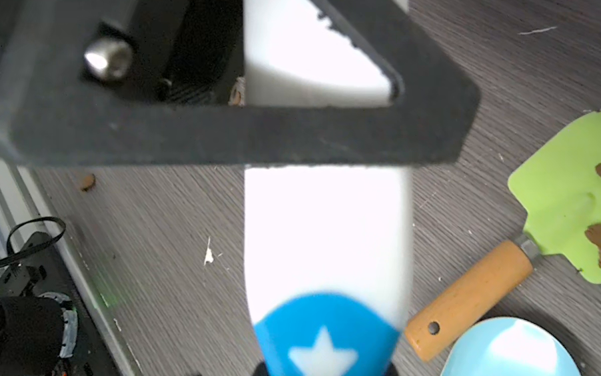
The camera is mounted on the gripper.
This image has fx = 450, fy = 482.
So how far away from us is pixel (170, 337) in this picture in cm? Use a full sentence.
From the look of it, pixel (170, 337) is 37.6 centimeters from the camera.
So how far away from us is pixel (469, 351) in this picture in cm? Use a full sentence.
From the look of it, pixel (469, 351) is 25.6 centimeters from the camera.
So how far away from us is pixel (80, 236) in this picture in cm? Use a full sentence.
From the look of it, pixel (80, 236) is 45.0 centimeters from the camera.
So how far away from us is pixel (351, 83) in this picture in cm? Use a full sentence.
From the look of it, pixel (351, 83) is 7.6 centimeters from the camera.
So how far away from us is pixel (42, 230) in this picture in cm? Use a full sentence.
From the look of it, pixel (42, 230) is 47.4 centimeters from the camera.
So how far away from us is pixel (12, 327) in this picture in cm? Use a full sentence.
From the look of it, pixel (12, 327) is 37.3 centimeters from the camera.
